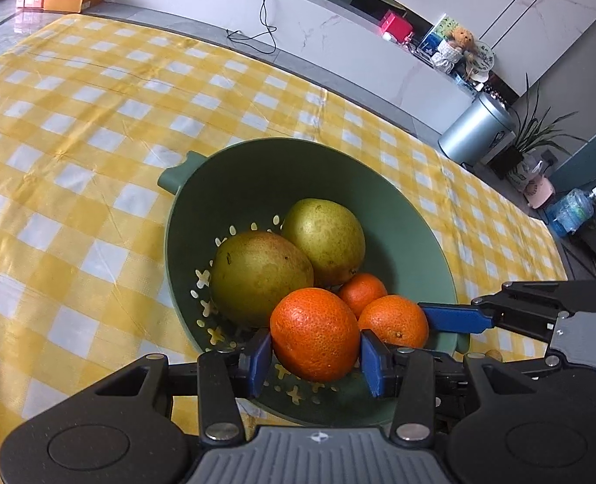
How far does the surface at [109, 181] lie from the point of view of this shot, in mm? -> About 237 millimetres
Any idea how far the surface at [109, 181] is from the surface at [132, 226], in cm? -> About 5.1 centimetres
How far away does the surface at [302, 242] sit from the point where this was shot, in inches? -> About 8.9 inches
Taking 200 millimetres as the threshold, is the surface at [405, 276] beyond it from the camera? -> Yes
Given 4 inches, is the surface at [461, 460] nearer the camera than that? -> Yes
